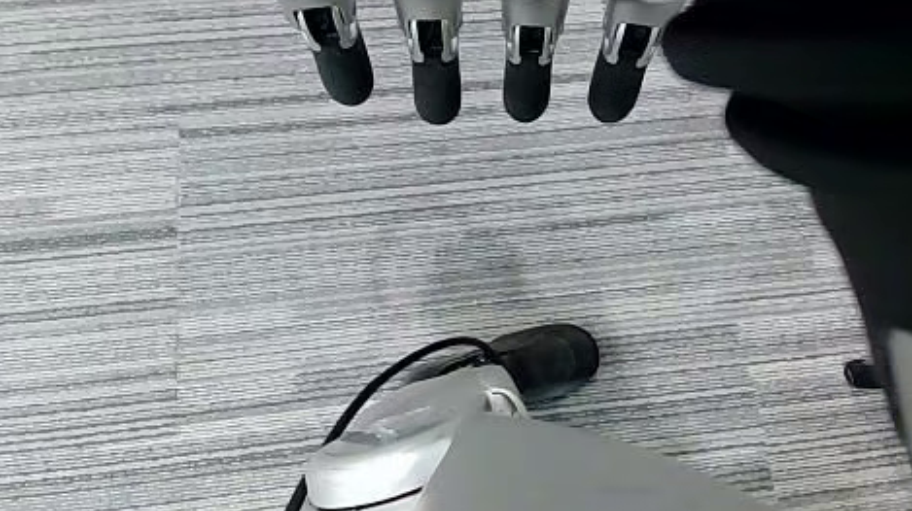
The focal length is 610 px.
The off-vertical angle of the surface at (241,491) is 90°.
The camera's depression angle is 78°.
